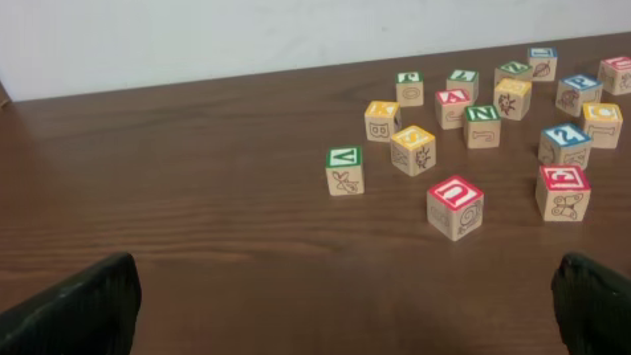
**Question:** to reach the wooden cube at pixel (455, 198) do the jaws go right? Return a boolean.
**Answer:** True

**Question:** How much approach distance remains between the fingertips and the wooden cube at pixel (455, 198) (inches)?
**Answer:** 7.3

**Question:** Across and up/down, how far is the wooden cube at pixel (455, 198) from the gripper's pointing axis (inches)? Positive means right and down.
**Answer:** (3.2, 4.4)

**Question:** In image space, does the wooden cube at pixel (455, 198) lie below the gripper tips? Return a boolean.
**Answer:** False

